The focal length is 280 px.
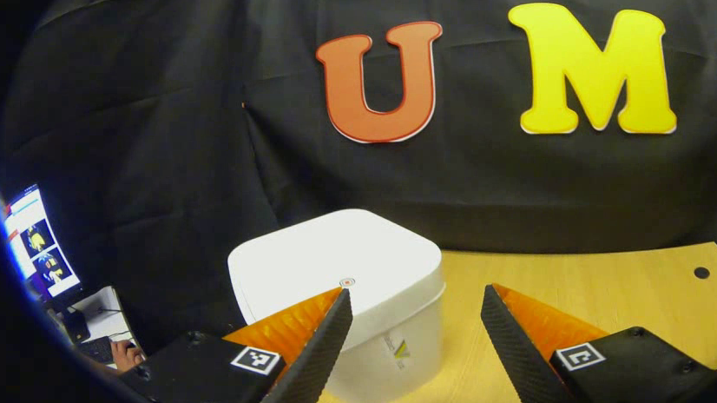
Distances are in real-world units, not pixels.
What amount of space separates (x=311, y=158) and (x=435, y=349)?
56.5cm

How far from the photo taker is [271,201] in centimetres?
85.2

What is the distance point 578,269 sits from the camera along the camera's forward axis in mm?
449

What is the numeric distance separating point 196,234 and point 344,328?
2.660 feet

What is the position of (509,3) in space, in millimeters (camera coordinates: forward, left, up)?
(333, -259, 420)

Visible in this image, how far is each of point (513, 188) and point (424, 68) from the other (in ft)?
1.078

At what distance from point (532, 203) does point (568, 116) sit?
0.208 metres

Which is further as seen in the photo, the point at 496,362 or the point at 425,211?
the point at 425,211

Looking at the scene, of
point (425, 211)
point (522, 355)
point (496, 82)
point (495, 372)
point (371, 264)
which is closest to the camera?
point (522, 355)

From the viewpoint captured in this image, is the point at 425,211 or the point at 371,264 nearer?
the point at 371,264

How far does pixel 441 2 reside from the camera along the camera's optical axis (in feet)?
1.336

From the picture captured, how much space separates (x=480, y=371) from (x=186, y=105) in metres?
0.987

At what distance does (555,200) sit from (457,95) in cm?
30.7

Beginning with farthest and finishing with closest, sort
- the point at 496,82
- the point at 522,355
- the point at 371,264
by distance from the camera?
the point at 496,82 → the point at 371,264 → the point at 522,355

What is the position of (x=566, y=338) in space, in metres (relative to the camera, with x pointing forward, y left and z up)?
(0.073, -0.074, -0.064)

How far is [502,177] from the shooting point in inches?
18.98

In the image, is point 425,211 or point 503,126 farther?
point 425,211

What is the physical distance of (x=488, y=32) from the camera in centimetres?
38.6

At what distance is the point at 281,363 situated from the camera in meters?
0.079

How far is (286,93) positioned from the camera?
2.207 ft

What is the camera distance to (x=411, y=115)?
53.3cm

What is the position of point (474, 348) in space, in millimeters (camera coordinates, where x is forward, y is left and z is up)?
(386, -179, -294)

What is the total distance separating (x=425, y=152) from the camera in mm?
548
